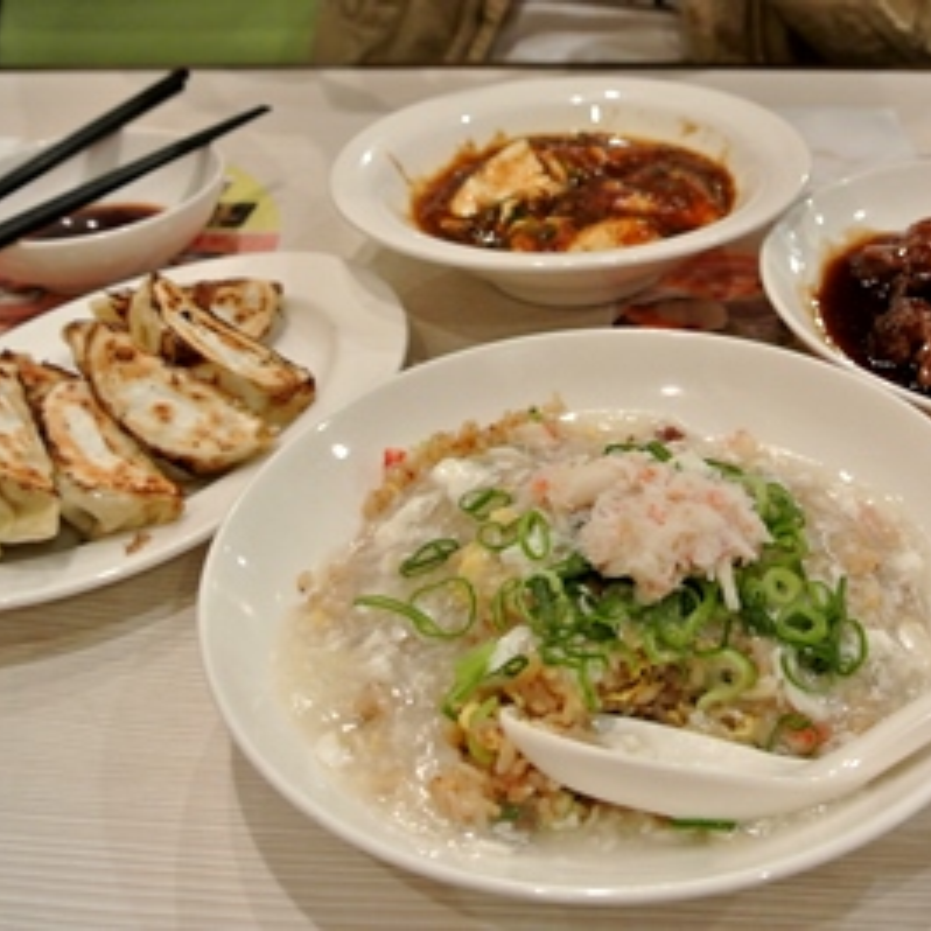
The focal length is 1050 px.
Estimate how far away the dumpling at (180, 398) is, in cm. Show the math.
Endpoints: (66, 329), (266, 450)
Real span ≈ 7.4 cm
Apparent span = √((266 - 66)² + (450 - 329)²) = 234 px
Distance = focal length · real span / apparent span = 1050 · 7.4 / 234 = 33.2 cm
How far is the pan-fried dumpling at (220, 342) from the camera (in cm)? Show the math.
Endpoints: (146, 286), (314, 397)
Real span ≈ 6.7 cm
Apparent span = √((314 - 146)² + (397 - 286)²) = 201 px
Distance = focal length · real span / apparent span = 1050 · 6.7 / 201 = 35.0 cm
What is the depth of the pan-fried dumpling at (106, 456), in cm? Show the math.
Endpoints: (26, 365), (168, 523)
Real span ≈ 6.2 cm
Apparent span = √((168 - 26)² + (523 - 365)²) = 212 px
Distance = focal length · real span / apparent span = 1050 · 6.2 / 212 = 30.7 cm
